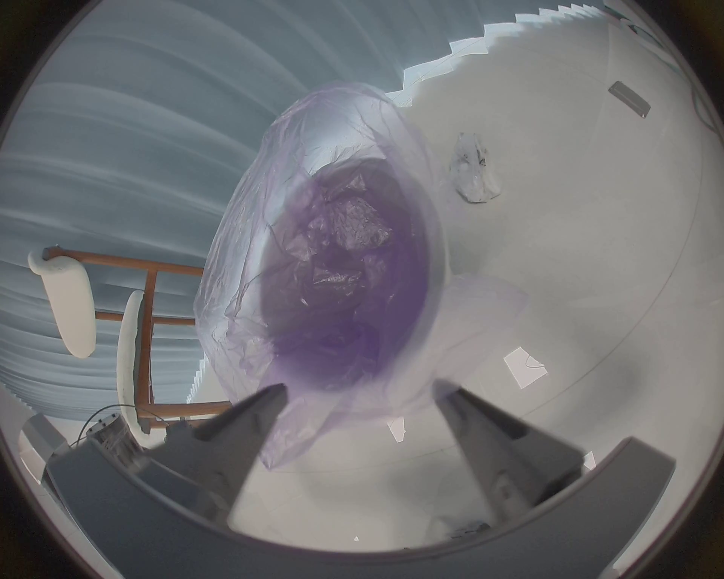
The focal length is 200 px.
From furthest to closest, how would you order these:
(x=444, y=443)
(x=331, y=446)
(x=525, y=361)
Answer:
(x=331, y=446)
(x=444, y=443)
(x=525, y=361)

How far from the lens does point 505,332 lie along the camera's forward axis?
263 millimetres

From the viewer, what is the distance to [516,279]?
263 millimetres

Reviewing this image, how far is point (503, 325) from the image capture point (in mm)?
266

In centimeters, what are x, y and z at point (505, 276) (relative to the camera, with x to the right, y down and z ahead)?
(23.5, -2.2, 27.4)

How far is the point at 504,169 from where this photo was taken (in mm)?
281

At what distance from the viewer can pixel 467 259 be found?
314mm

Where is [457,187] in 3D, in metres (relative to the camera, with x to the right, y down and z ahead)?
(0.178, -0.191, 0.316)

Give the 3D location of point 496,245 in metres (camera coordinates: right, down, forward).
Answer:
(0.229, -0.076, 0.286)

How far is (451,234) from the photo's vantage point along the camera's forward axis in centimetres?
33.5

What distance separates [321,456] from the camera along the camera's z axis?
430mm

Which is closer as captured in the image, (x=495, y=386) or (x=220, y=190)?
(x=495, y=386)

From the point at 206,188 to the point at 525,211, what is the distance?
2.427 feet

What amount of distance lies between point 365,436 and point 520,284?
428 mm

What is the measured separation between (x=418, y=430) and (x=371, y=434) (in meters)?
0.112

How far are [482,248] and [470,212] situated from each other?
0.244ft

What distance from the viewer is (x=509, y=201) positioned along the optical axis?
10.88 inches

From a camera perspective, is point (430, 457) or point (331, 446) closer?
point (430, 457)

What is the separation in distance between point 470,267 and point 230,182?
661mm

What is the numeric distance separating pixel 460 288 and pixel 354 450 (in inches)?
16.87

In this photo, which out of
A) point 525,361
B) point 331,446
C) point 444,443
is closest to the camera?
point 525,361

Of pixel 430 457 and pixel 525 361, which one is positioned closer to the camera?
pixel 525 361

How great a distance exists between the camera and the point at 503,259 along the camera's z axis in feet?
0.911
